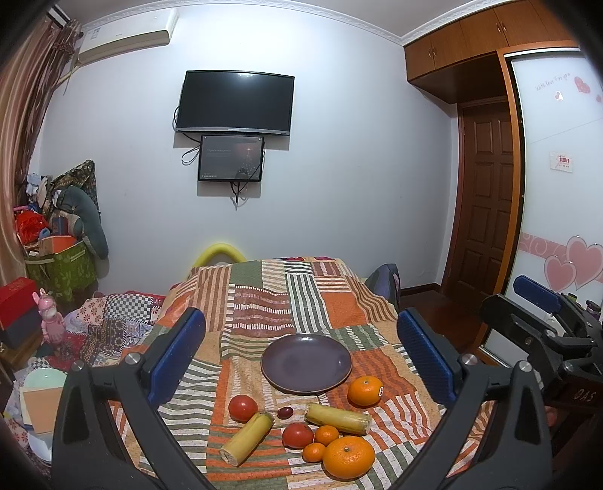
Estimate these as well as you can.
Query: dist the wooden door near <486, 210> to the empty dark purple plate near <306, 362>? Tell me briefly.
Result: About 2.09 metres apart.
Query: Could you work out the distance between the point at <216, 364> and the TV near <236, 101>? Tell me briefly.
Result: approx 1.40 metres
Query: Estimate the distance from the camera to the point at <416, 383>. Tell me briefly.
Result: Roughly 0.36 metres.
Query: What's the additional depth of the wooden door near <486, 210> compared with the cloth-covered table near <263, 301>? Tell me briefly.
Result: That's about 0.92 metres.
